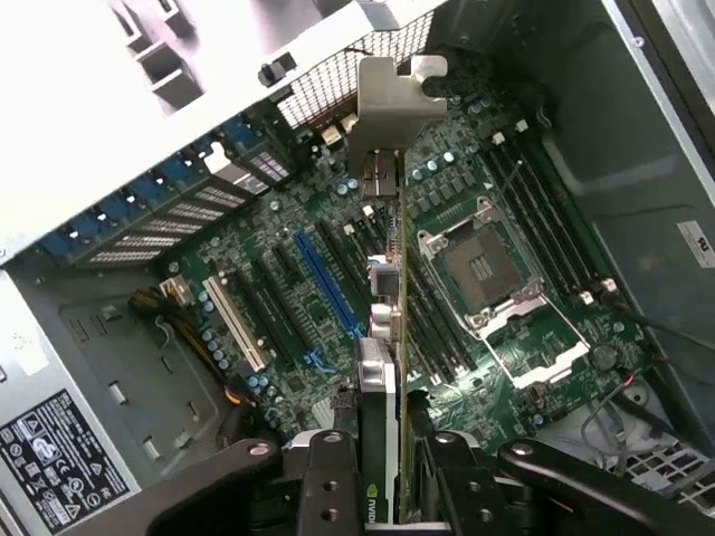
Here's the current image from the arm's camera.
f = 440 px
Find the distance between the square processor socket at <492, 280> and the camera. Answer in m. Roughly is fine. The camera is 0.36 m from the square processor socket at <492, 280>.
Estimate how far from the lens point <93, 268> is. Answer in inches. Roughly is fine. Maybe 12 in.
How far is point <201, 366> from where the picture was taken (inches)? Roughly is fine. Depth: 14 in.
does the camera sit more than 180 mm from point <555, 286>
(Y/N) Y.
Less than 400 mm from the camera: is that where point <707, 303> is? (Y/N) Y.
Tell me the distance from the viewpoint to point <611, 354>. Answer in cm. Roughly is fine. I'd estimate 36 cm.
